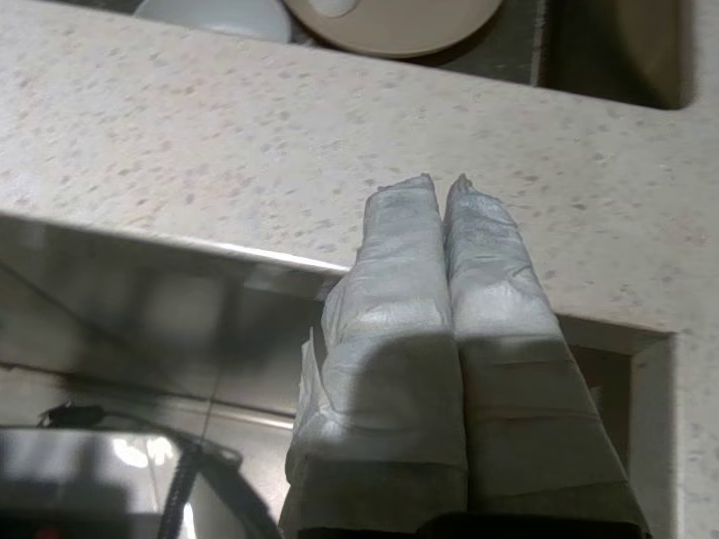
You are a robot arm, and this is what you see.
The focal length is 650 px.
[request] Which one's further back, the spot at pixel [124, 255] or the spot at pixel [116, 466]?
[reply] Looks like the spot at pixel [116, 466].
[request] i need the depth for the spot at pixel [677, 37]
In centimeters, please. Roughly is fine.
[reply] Close to 31 centimetres.
[request] What's the z-distance of the spot at pixel [227, 96] from the camera (centimeters)? Roughly is fine.
[reply] About 28 centimetres.
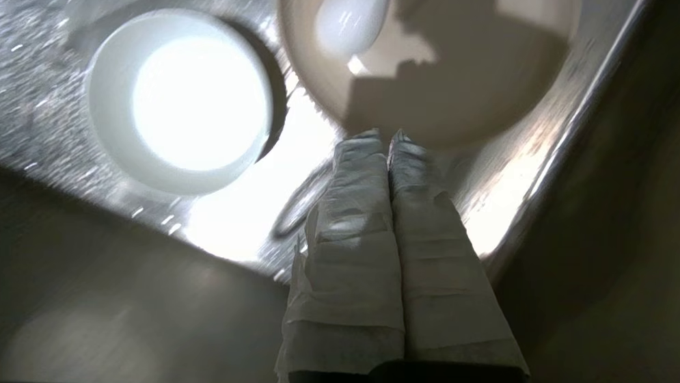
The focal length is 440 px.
[request] Which one's further back, the spot at pixel [295, 193] or the spot at pixel [563, 286]?
[reply] Looks like the spot at pixel [295, 193].
[request] i need the depth for the spot at pixel [592, 347]
In centimeters, please. Roughly is fine.
[reply] Close to 25 centimetres.
[request] What's the z-distance of the spot at pixel [80, 236] from the camera (centimeters)? Roughly is fine.
[reply] About 33 centimetres.
